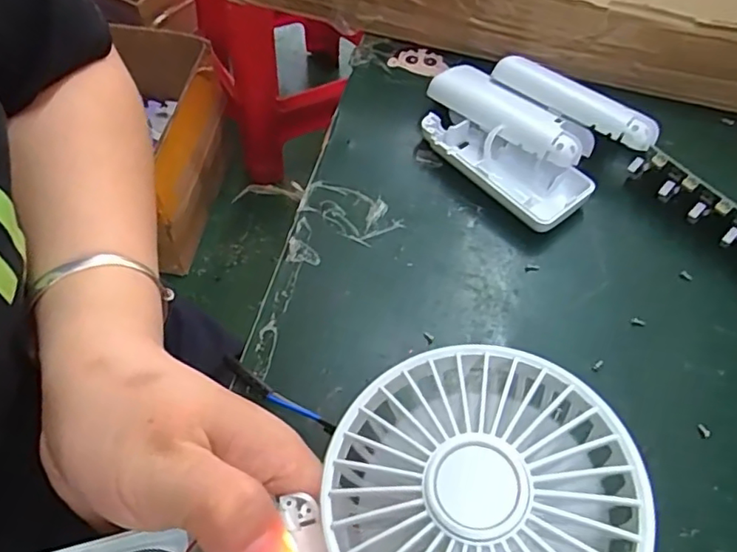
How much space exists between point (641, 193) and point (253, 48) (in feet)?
3.396

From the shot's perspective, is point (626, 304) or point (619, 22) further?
point (619, 22)

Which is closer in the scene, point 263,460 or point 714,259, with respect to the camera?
point 263,460

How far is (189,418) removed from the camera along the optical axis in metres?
0.186

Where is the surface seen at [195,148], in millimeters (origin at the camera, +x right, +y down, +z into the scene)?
(-316, -234, 1071)

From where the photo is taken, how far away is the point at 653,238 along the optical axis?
1.016ft

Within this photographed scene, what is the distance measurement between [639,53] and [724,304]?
0.158m

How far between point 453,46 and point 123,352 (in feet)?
0.933

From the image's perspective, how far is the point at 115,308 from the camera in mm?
227

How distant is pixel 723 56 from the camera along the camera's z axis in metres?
0.336

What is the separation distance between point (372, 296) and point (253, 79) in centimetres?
101.8

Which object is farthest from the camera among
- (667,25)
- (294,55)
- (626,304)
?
(294,55)

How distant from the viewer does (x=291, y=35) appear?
4.780 ft

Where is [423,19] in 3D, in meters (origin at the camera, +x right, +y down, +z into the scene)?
(0.035, -0.162, 0.372)

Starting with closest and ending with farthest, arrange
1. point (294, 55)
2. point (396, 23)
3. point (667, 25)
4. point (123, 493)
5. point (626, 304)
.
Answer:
point (123, 493), point (626, 304), point (667, 25), point (396, 23), point (294, 55)

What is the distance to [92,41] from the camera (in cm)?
31.1

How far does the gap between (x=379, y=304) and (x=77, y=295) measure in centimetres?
13.2

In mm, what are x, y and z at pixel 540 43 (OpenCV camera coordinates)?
(105, -142, 362)

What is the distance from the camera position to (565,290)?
0.293m

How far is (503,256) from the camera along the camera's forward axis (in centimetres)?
30.2

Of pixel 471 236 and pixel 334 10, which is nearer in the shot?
pixel 471 236

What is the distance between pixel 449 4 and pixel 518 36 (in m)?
0.047

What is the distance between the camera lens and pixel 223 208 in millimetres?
1192
